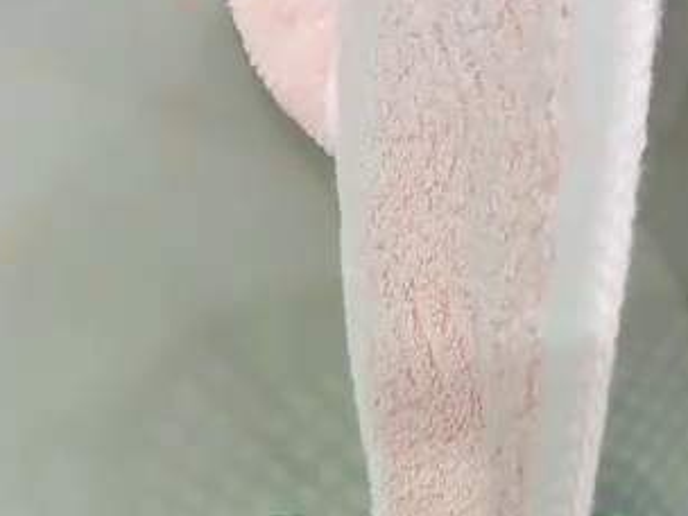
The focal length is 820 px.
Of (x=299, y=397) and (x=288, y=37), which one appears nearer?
(x=288, y=37)

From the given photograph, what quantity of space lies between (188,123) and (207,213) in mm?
56

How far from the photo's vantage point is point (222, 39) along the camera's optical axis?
1.609ft

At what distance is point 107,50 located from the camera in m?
0.476

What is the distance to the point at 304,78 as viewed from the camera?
0.468m

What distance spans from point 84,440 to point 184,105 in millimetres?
212

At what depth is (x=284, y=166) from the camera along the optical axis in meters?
0.501

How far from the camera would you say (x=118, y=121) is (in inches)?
18.87

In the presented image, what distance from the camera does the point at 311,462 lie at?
1.678 feet

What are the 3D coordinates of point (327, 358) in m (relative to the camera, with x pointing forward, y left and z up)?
(0.511, 0.011, -0.063)

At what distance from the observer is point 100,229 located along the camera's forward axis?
0.480 m

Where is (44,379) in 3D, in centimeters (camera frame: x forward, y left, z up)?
(47.6, 18.4, -7.0)

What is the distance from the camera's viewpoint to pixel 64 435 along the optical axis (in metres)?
0.479

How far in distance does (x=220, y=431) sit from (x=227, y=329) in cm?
6.4

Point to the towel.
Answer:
(483, 293)

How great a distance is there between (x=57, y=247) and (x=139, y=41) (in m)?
0.133

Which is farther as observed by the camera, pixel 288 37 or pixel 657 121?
pixel 657 121
